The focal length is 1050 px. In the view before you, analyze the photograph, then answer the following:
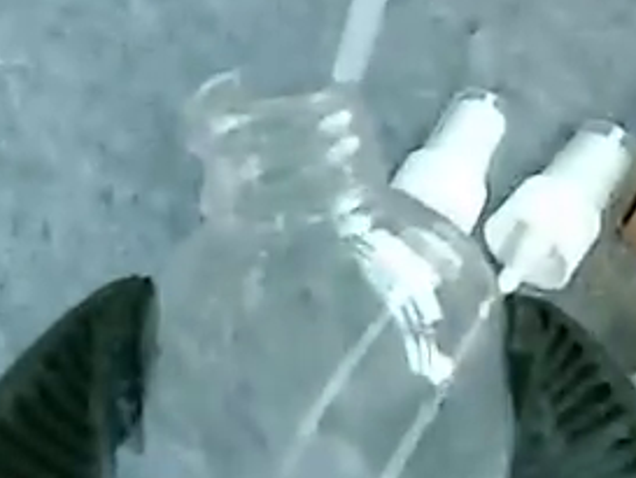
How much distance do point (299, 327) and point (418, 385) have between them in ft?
0.05

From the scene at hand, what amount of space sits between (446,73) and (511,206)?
53 millimetres

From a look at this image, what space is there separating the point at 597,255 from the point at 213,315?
0.501ft

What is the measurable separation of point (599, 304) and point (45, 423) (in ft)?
0.56

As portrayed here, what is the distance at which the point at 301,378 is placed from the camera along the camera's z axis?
123 mm

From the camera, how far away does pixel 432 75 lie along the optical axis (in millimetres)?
276

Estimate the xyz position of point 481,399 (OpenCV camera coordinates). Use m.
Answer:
(0.019, 0.018, 0.124)

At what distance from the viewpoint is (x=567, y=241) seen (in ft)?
0.77

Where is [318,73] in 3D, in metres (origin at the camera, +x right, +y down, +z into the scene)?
(0.000, -0.044, 0.274)

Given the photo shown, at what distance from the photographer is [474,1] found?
28.8 centimetres

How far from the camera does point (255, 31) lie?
28.0 centimetres

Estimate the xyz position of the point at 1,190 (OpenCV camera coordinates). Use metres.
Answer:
(-0.075, -0.012, 0.254)

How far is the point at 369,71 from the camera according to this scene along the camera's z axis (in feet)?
0.90

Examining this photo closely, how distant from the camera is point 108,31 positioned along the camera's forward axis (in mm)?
277

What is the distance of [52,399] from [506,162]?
0.587ft

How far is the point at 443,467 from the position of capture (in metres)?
0.13

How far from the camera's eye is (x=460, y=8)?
0.29 metres
